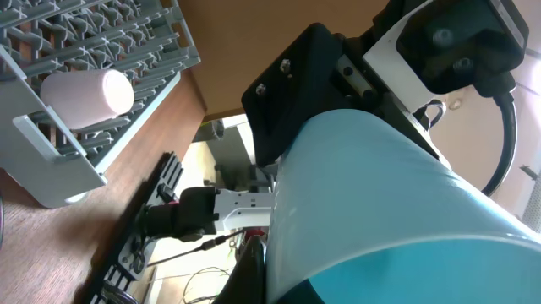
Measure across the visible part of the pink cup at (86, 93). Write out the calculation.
Physical size ≈ 6.9 cm
Opposite edges: (83, 70), (91, 124)
Size in the image = √((91 - 83)² + (124 - 70)²) = 55 px
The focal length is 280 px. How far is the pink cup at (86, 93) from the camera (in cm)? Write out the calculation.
Depth = focal length × physical size / size in the image = 280 × 6.9 / 55 = 35.1 cm
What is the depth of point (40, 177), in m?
0.329
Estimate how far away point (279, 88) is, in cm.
15.6
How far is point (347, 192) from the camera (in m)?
0.068
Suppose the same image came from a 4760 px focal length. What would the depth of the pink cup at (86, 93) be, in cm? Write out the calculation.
Depth = focal length × physical size / size in the image = 4760 × 6.9 / 55 = 597.2 cm
